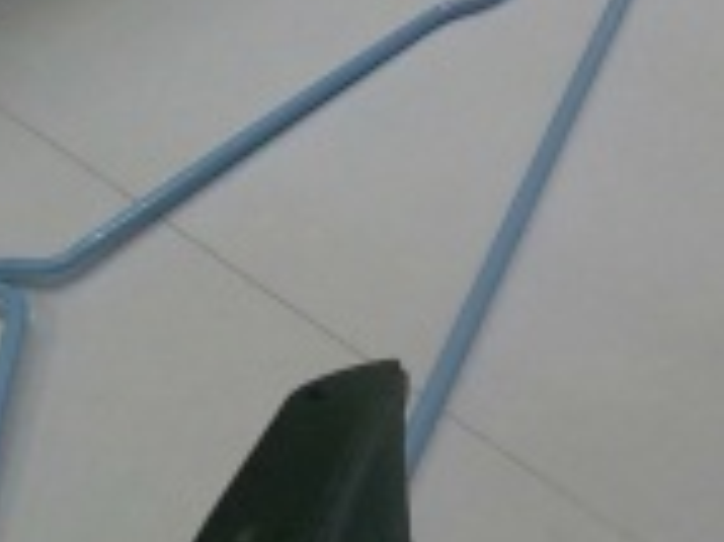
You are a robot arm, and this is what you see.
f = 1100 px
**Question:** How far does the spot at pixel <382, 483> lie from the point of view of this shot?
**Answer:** 9.3 centimeters

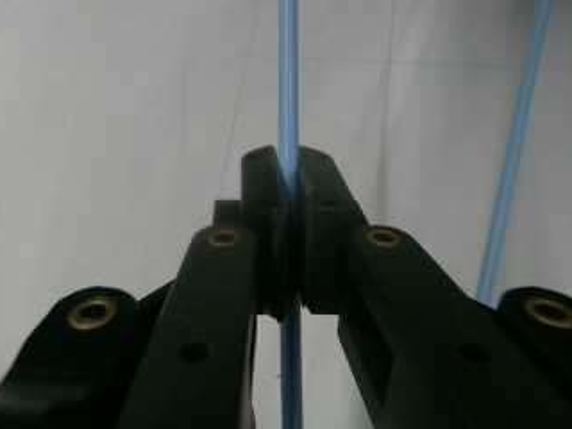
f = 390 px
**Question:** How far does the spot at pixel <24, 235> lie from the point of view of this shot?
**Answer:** 23.4 centimeters

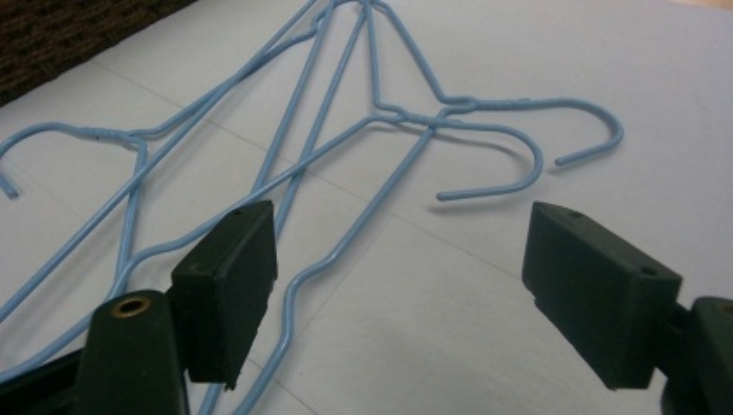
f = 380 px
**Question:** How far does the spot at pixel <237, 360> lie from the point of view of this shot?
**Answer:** 7.3 centimeters

